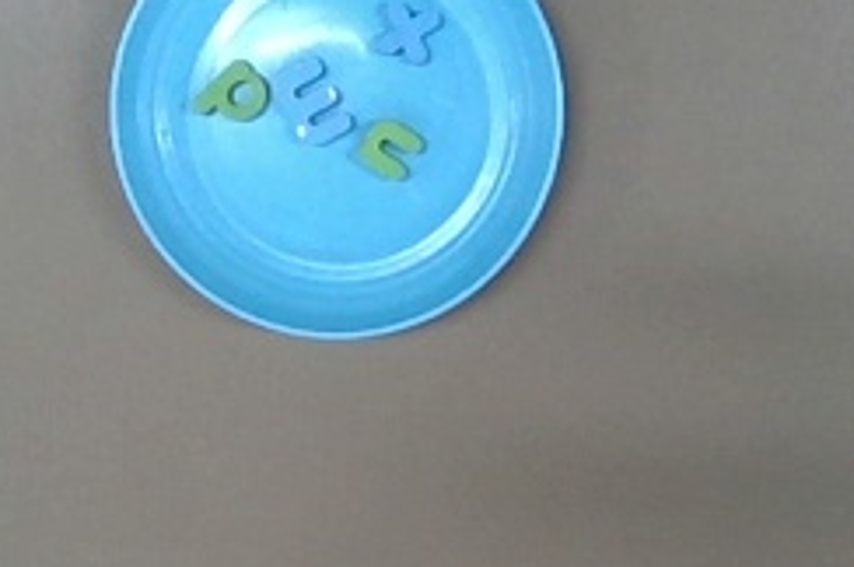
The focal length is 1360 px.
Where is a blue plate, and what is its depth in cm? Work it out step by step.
Location: (334, 71)
Endpoints: (113, 110), (561, 110)
Apparent size = 561 − 113 = 448 px
Physical size ≈ 19.8 cm
Distance = focal length × physical size / apparent size = 1360 × 19.8 / 448 = 60.1 cm
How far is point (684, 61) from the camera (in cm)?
61.1
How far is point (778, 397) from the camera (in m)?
0.634
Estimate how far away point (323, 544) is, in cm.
64.9
